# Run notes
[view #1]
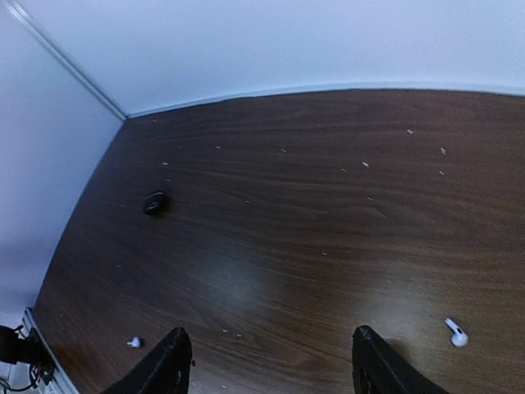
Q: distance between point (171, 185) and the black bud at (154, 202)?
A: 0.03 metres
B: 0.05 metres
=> B: 0.05 metres
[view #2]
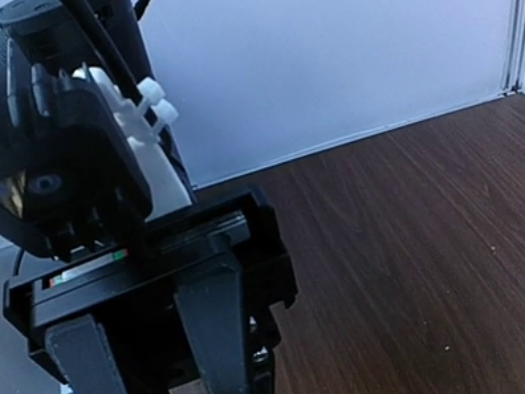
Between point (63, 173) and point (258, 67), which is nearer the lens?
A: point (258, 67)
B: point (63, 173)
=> B: point (63, 173)
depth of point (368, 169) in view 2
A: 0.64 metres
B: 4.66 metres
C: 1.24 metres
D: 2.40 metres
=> A: 0.64 metres
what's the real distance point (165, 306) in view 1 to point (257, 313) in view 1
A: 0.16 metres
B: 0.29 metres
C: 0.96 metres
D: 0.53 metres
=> A: 0.16 metres
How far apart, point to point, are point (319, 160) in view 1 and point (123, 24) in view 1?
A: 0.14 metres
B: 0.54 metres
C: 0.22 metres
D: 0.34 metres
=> B: 0.54 metres
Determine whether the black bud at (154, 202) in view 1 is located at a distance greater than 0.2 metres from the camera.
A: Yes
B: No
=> A: Yes
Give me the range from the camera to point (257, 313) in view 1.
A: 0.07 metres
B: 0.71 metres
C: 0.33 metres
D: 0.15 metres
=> C: 0.33 metres
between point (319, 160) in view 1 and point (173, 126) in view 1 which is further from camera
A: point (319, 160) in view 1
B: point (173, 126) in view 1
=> B: point (173, 126) in view 1
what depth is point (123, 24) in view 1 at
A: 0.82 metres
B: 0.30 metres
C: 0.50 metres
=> C: 0.50 metres
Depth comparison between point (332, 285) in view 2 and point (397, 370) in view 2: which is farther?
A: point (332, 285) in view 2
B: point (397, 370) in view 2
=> A: point (332, 285) in view 2
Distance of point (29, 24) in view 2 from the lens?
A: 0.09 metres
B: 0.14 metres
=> B: 0.14 metres
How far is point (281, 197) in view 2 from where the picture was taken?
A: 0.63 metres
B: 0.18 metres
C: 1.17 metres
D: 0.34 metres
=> A: 0.63 metres
